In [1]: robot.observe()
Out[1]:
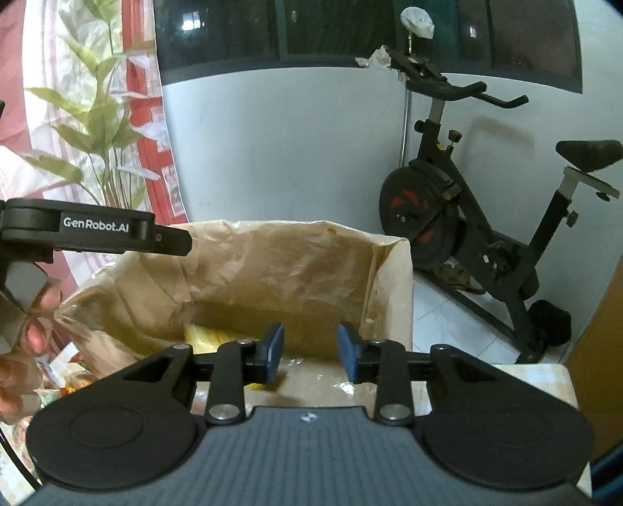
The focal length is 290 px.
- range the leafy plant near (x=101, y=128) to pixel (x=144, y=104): 142 millimetres
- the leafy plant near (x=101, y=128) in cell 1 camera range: 479 millimetres
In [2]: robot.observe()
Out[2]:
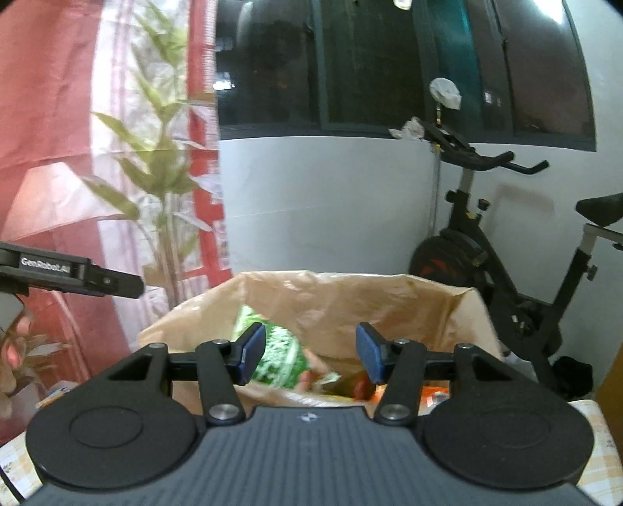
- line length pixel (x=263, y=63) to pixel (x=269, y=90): 147 millimetres
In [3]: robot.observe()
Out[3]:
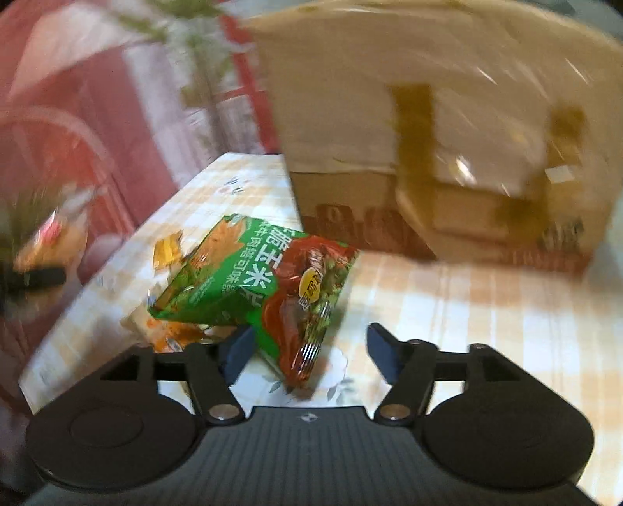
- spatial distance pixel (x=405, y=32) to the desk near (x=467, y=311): 202 millimetres
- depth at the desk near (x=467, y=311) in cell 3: 204 millimetres
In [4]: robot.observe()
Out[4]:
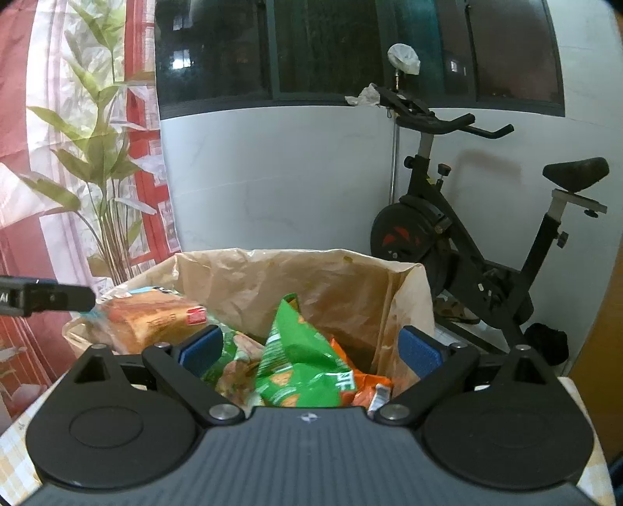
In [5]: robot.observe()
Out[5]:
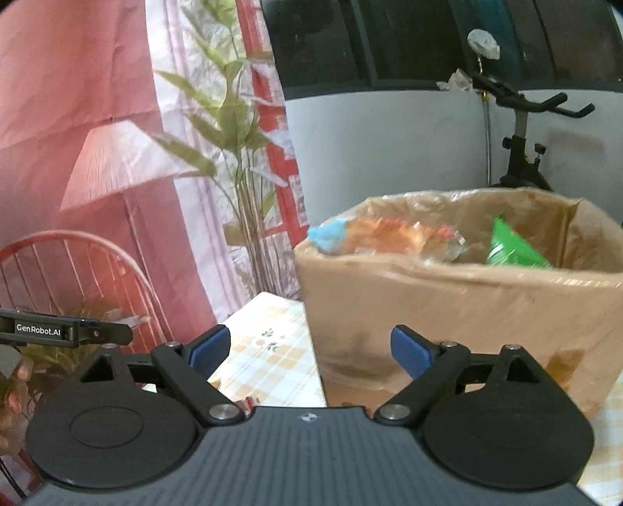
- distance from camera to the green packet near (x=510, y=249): 213 millimetres
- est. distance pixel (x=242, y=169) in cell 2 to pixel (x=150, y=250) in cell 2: 565 millimetres
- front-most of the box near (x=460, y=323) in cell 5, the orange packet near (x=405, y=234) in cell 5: the box
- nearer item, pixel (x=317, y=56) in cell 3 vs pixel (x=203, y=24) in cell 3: pixel (x=317, y=56) in cell 3
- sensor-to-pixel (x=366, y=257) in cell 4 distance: 295 millimetres
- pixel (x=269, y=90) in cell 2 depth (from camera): 1156 millimetres
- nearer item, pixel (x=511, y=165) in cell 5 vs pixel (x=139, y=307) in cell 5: pixel (x=139, y=307) in cell 5
